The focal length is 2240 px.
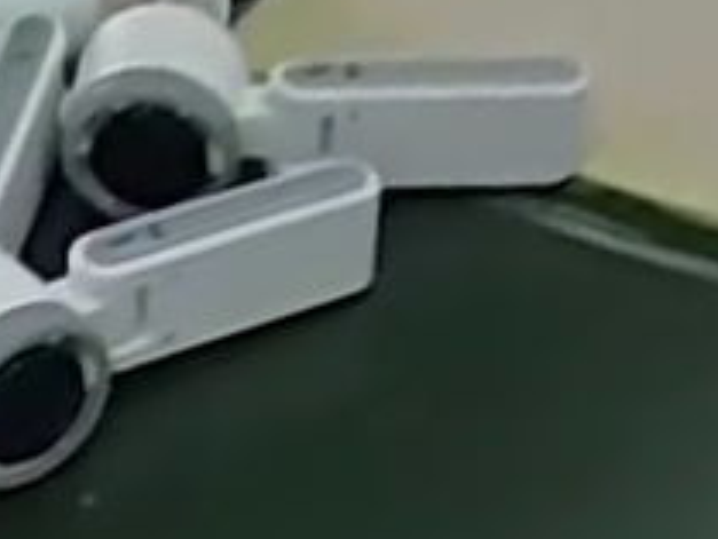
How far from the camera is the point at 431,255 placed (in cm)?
72.2

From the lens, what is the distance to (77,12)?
762 mm

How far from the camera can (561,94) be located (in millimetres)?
724

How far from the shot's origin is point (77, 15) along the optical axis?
2.498 feet

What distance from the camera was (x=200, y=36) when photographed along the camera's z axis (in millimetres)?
747

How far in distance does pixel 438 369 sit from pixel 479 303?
0.032 metres

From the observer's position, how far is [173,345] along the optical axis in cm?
67.7

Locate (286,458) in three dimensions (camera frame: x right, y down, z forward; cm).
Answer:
(-2.1, 5.4, 64.8)

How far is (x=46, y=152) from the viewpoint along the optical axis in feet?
2.360

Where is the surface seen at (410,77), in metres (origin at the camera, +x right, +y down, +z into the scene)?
(0.016, -0.061, 0.724)

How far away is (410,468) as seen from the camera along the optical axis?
25.69 inches

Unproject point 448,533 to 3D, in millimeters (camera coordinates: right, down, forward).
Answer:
(24, 73, 625)

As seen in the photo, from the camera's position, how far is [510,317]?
697mm

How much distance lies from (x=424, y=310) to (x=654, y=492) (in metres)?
0.101
